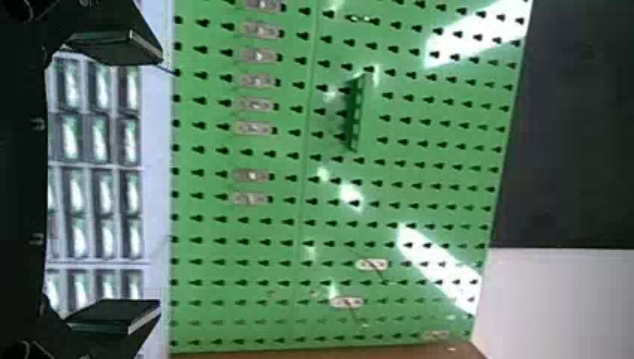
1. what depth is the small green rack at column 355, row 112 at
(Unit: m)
0.676m
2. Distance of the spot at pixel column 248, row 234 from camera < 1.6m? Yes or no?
yes
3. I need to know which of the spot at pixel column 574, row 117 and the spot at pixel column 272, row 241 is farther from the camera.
the spot at pixel column 574, row 117
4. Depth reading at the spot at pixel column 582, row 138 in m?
0.901m
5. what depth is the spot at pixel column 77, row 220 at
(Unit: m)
0.513m
